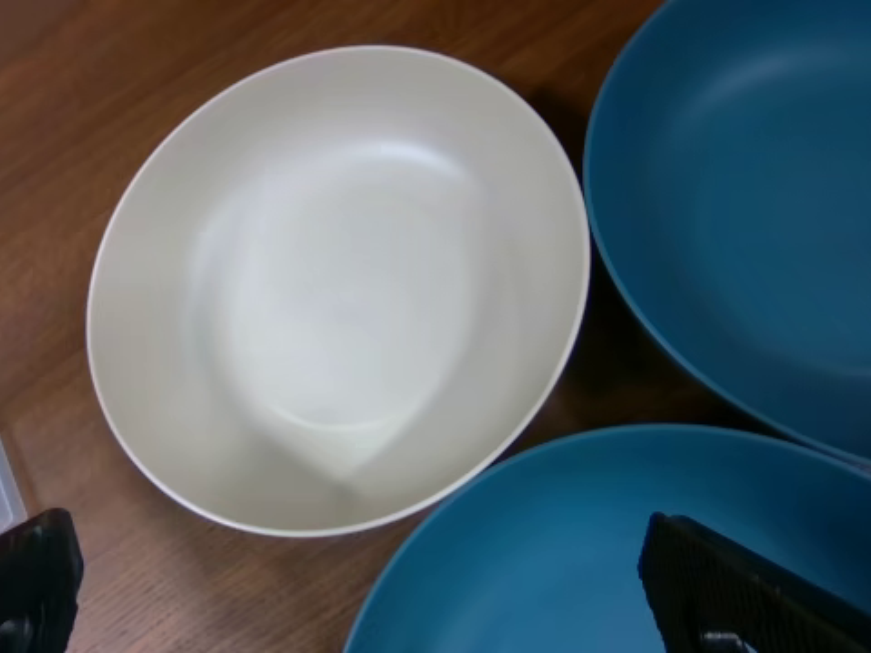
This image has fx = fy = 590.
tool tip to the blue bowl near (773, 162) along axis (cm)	17.8
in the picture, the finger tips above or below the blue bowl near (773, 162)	below
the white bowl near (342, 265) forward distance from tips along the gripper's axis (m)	0.192
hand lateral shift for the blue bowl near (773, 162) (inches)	6.5 to the right
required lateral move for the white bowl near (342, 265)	left
